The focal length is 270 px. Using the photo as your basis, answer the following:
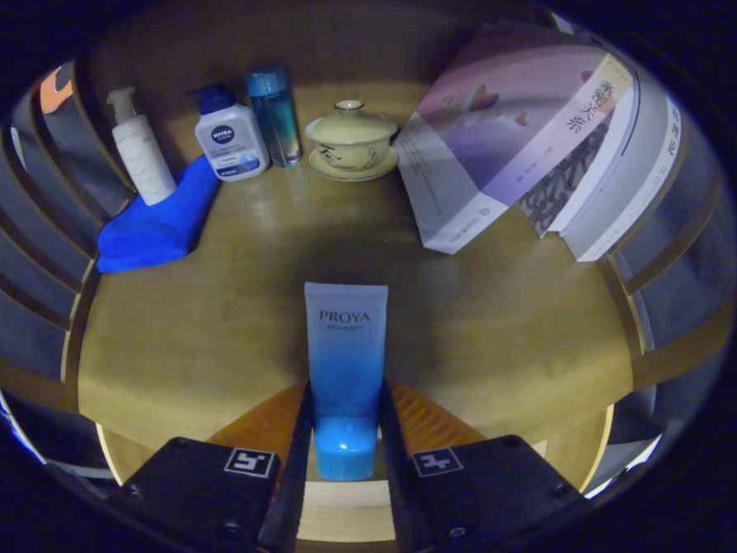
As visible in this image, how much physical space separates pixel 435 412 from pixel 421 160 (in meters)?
0.208

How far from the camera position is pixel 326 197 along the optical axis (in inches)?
9.04

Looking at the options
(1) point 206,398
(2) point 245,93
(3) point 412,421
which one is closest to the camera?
(3) point 412,421

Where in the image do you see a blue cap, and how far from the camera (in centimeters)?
[216,100], 14.8 centimeters

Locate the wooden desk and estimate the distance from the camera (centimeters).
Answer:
(490, 332), 16.0 centimeters

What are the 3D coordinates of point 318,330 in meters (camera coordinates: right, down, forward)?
(-0.022, 0.028, 0.117)

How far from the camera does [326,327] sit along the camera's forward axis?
0.117 metres

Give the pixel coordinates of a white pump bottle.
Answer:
[141,150]

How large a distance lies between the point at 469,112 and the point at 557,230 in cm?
14.1

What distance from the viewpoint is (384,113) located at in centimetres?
22.8

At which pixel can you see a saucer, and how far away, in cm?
(353, 175), 22.7 cm

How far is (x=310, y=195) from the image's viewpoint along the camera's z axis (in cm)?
23.2

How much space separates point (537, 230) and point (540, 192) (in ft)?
0.138

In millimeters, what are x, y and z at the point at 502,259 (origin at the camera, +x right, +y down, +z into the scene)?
(108, -16, 192)

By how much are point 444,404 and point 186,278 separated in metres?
0.218

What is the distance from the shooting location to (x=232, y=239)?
20.3 cm

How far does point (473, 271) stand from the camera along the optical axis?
0.186 m

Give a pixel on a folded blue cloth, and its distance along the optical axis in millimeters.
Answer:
[158,221], 189 millimeters

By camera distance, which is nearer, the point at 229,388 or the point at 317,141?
the point at 229,388

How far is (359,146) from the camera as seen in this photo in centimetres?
19.3

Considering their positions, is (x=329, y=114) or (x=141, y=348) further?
(x=329, y=114)

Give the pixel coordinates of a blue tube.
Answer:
(345, 365)

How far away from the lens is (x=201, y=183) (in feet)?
0.723
